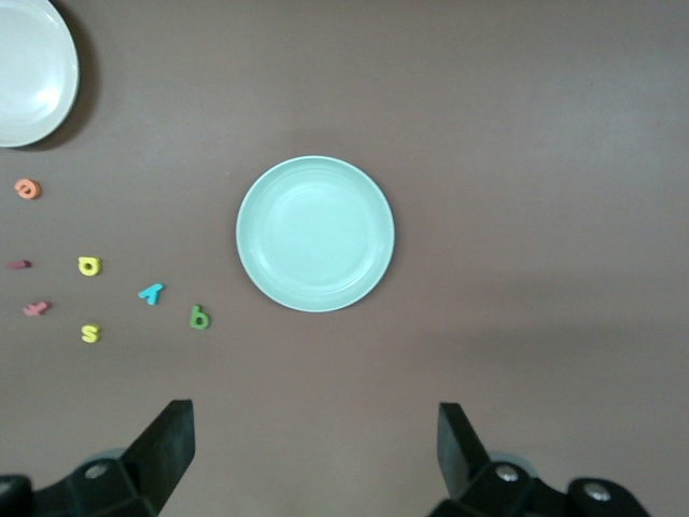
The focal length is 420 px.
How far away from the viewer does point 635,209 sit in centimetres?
53.3

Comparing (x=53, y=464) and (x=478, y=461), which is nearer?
(x=478, y=461)

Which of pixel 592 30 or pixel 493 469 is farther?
pixel 592 30

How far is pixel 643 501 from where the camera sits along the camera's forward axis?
599 millimetres

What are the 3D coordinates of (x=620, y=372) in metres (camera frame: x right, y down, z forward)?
(0.377, 0.154, 0.569)

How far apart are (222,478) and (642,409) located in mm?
612

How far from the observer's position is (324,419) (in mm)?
595

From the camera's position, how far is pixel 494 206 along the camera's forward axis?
0.538 metres

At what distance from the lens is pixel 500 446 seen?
1.945 feet

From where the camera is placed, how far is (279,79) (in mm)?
520

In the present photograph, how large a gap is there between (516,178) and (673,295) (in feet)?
0.875

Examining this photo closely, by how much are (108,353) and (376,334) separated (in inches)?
15.05

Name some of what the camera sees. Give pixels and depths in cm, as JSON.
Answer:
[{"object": "cream-white plate", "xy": [27, 65], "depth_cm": 52.2}, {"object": "dark green letter", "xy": [199, 317], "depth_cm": 57.2}, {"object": "green plate", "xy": [314, 233], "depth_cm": 54.5}]

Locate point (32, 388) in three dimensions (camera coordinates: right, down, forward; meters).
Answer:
(-0.459, 0.187, 0.602)

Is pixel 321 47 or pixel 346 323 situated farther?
pixel 346 323

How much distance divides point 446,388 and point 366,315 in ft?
0.505

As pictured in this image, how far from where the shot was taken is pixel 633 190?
1.737ft

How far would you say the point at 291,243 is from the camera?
1.797 ft
